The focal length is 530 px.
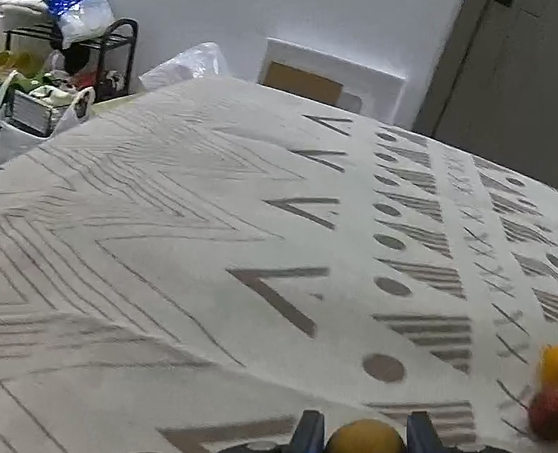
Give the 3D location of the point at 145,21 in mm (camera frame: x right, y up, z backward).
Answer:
(-489, 729, -1736)

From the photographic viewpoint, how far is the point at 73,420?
155mm

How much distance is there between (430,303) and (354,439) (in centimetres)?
13.3

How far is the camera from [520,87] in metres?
1.527

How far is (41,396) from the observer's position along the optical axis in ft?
0.520

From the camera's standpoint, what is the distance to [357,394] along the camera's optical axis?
19.5 cm

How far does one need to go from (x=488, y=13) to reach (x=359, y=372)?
1.569 metres

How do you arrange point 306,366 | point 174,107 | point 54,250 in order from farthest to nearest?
point 174,107 > point 54,250 > point 306,366

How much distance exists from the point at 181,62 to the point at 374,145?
126.9 cm

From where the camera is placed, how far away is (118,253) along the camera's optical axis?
0.760 feet

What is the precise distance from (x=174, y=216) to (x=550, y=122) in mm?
1613

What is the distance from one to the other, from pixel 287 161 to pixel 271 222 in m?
0.087

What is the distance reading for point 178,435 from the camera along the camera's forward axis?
160 mm

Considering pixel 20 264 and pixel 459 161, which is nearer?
pixel 20 264

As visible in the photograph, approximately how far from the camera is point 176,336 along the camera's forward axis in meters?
0.197

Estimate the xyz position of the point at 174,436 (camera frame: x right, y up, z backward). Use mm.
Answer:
(-36, -66, -160)

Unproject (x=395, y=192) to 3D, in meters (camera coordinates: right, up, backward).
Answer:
(0.081, 0.025, -0.364)

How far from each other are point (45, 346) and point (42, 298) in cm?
2.7

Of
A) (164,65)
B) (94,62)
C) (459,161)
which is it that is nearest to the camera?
(459,161)

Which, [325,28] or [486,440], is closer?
[486,440]

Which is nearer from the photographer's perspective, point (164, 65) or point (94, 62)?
point (164, 65)

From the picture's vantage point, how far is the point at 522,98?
154.0 centimetres

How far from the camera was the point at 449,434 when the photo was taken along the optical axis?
18.6 centimetres
